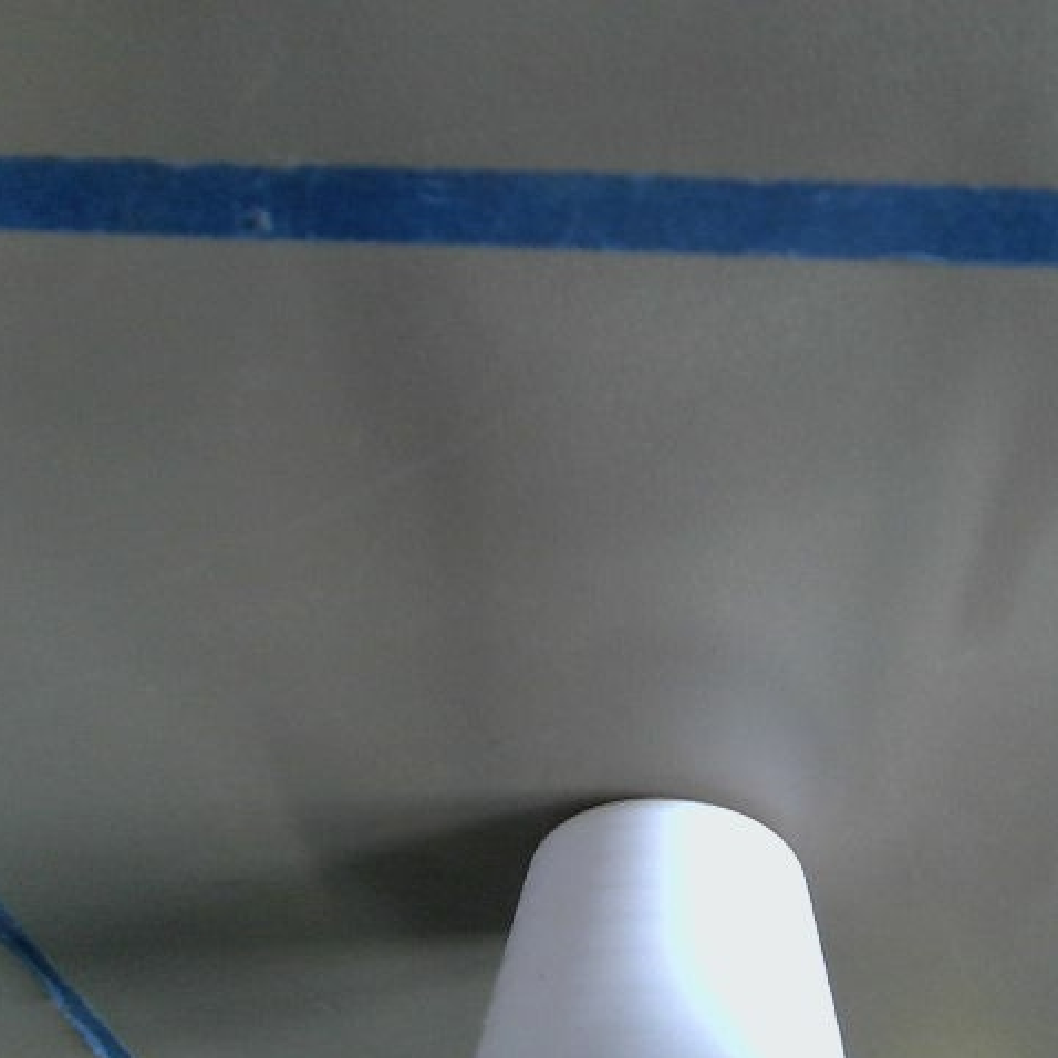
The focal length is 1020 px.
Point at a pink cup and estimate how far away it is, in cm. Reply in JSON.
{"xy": [665, 930], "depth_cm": 17.8}
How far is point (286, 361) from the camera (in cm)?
13.6
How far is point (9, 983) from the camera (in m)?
0.286
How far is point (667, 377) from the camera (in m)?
0.135
